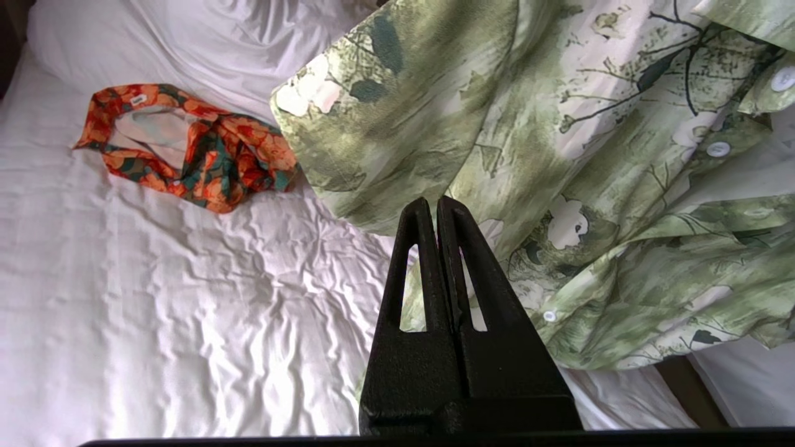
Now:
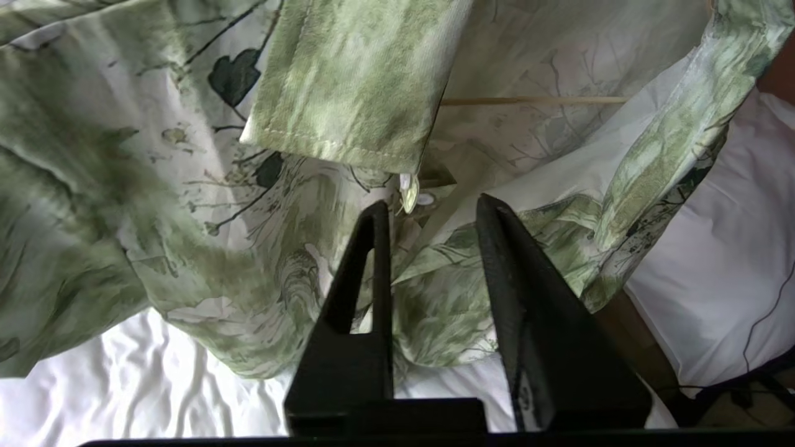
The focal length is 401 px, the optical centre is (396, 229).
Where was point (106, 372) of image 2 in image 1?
[213, 398]
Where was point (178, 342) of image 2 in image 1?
[278, 376]
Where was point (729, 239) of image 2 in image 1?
out of view
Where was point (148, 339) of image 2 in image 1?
[250, 369]
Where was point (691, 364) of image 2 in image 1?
out of view
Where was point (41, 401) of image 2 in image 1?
[157, 420]
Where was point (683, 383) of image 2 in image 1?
out of view
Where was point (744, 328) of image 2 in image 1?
out of view
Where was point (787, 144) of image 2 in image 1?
out of view
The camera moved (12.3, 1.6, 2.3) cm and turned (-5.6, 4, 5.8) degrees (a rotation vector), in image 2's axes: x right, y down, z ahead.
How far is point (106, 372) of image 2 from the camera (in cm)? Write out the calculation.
In image 1: (213, 398)
Lens distortion: small
Without the rotation = (213, 398) rotated by (5.6, -4, -5.8) degrees = (202, 377)
Disparity in x = 202 − 106 = 96 px
Pixels from centre = 202 − 396 = -194 px
Depth = (focal length × move right − pixels from centre × move ahead) / disparity = (401 × 12.3 − (-194) × 2.3) / 96 = (4932.3 − (-446.2)) / 96 = 5378.5 / 96 = 56.0 cm
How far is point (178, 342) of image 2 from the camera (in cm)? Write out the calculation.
In image 1: (278, 376)
Lens distortion: small
Without the rotation = (278, 376) rotated by (5.6, -4, -5.8) degrees = (265, 348)
Disparity in x = 265 − 178 = 87 px
Pixels from centre = 265 − 396 = -131 px
Depth = (focal length × move right − pixels from centre × move ahead) / disparity = (401 × 12.3 − (-131) × 2.3) / 87 = (4932.3 − (-301.3)) / 87 = 5233.6 / 87 = 60.2 cm
